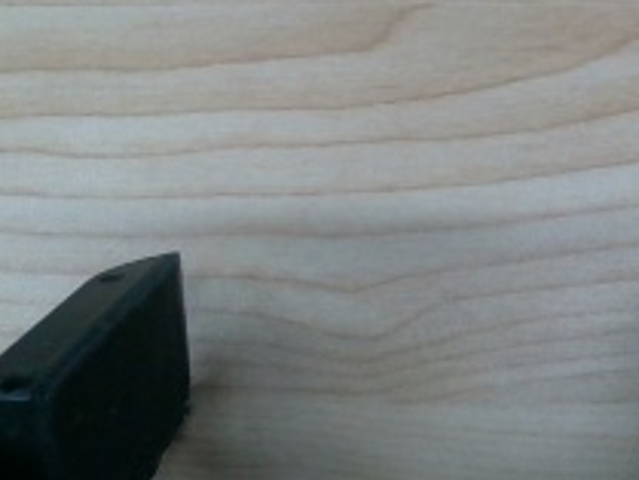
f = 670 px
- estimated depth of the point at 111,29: 5.7 inches
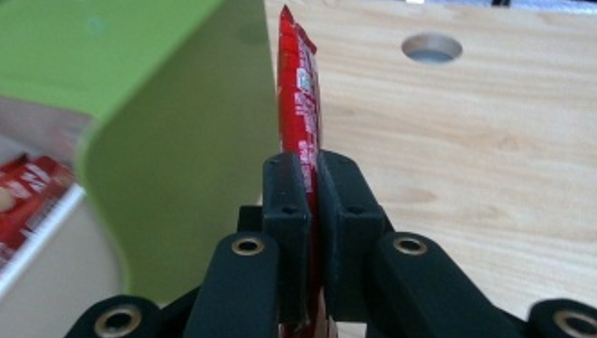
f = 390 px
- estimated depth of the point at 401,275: 2.5 inches
